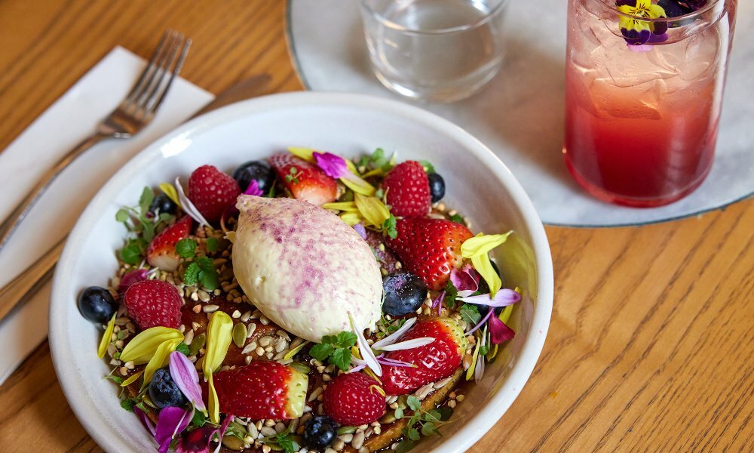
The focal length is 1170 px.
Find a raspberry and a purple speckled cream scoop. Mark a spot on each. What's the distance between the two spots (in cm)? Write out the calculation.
Raspberry: at (354, 399), depth ≈ 43.8 cm
Purple speckled cream scoop: at (305, 267), depth ≈ 45.2 cm
Difference in the image plane ≈ 5.3 cm
Depth difference = 45.2 − 43.8 = 1.4 cm
Total distance = √(difference in the image plane² + depth difference²) = √(5.3² + 1.4²) = 5.5 cm
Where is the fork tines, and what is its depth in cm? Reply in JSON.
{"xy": [157, 75], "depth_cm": 59.0}
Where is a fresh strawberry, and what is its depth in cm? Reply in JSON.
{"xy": [261, 391], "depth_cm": 44.3}
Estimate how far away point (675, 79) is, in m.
0.468
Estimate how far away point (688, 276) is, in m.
0.497
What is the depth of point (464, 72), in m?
0.582
